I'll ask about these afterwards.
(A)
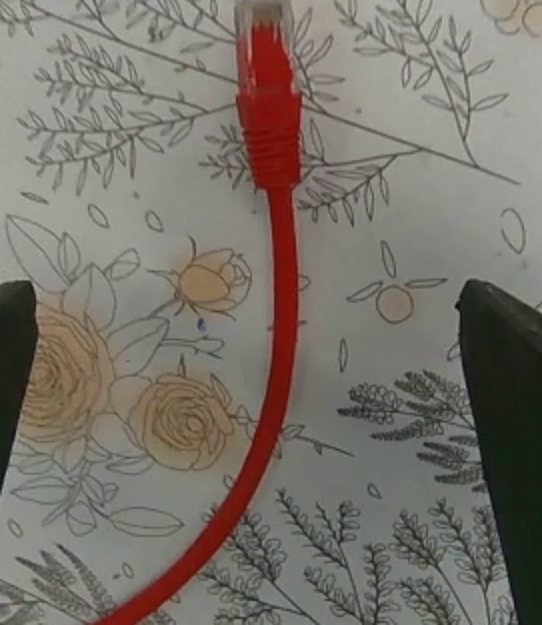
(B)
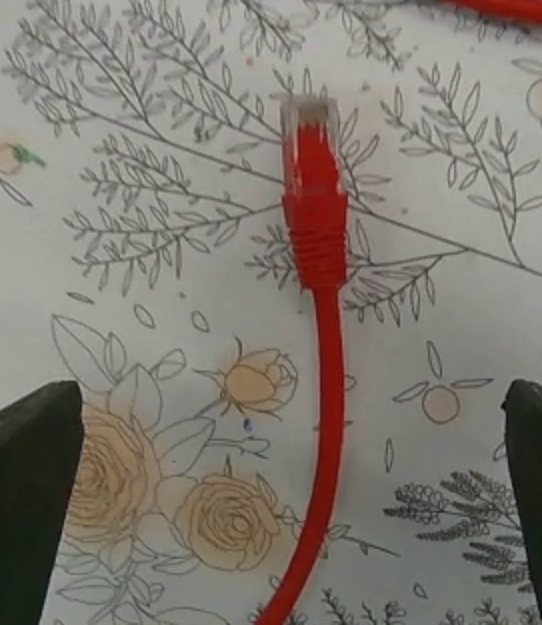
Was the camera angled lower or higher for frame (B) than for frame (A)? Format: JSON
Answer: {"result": "higher"}
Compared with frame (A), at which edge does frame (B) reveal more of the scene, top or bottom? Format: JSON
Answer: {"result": "top"}
